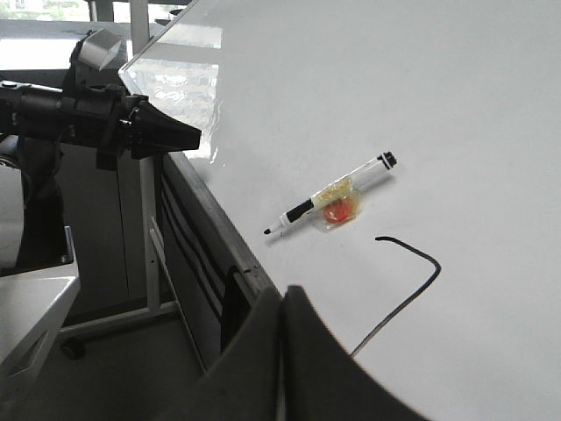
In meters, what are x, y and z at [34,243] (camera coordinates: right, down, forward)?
(-0.299, 0.050, 0.520)

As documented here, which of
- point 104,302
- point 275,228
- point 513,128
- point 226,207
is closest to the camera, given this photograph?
point 513,128

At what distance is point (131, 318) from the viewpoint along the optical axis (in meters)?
1.36

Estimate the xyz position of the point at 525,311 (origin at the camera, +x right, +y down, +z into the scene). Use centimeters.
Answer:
(15.1, 6.9, 27.0)

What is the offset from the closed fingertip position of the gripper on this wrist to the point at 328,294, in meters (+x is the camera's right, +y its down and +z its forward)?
(0.036, 0.044, 0.235)

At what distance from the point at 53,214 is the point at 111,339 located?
965 mm

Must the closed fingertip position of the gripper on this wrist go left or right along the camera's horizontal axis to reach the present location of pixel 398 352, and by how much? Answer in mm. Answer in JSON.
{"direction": "right", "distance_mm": 78}

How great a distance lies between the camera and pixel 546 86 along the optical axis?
1.150 ft

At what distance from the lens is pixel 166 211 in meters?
0.89

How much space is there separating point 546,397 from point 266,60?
51.8 cm

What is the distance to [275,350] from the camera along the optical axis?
81 mm

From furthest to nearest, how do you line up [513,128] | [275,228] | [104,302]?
[104,302]
[275,228]
[513,128]

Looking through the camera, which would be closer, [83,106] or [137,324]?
[83,106]

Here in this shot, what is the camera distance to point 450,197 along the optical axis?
34.1 cm

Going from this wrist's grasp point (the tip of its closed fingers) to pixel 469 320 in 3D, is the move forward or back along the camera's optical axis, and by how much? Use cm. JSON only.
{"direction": "forward", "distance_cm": 16.7}

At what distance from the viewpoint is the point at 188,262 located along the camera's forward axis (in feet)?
2.57

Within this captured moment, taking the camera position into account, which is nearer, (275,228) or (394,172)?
(394,172)

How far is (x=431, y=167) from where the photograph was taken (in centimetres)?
36.7

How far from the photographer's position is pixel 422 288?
12.35 inches

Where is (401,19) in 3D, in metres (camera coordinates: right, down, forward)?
(0.134, -0.208, 0.496)

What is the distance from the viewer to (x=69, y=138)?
0.44m

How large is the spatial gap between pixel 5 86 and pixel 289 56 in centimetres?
33.6

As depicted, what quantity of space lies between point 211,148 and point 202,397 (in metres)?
0.53

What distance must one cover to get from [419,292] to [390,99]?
212mm

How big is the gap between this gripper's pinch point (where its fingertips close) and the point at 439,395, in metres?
0.20

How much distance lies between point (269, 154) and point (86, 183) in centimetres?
78.0

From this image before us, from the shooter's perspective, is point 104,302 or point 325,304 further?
point 104,302
